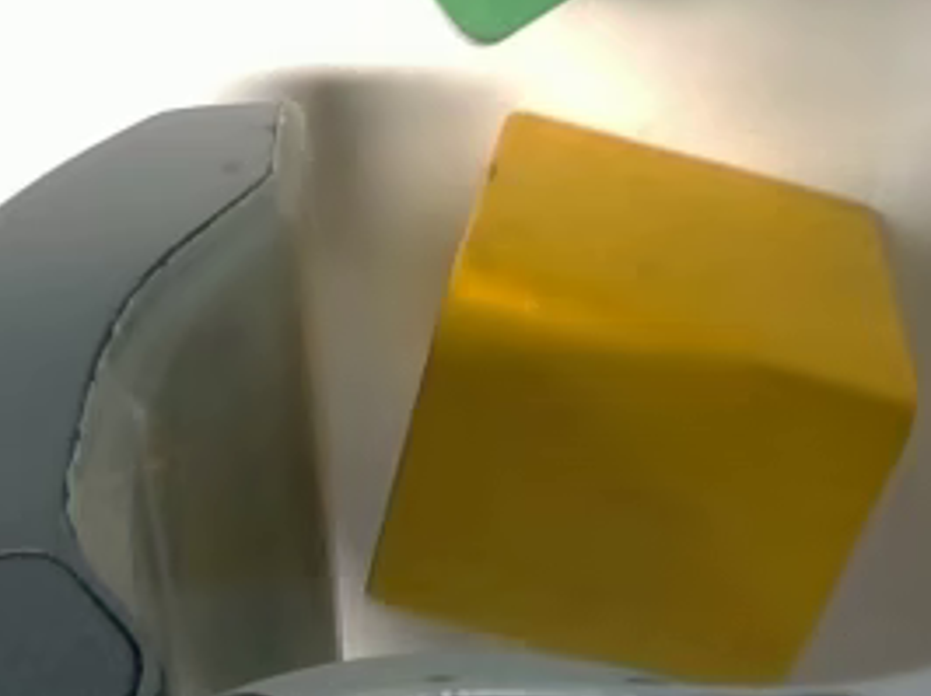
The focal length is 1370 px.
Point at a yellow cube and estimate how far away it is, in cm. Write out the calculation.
Position in the image: (663, 414)
Endpoints: (430, 351), (886, 476)
Apparent size = sqrt((886 - 430)^2 + (476 - 351)^2) = 473 px
Physical size ≈ 4.0 cm
Distance from the camera = focal length * physical size / apparent size = 1370 * 4.0 / 473 = 11.6 cm
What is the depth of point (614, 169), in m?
0.14
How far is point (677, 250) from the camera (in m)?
0.13
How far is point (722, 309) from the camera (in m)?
0.12
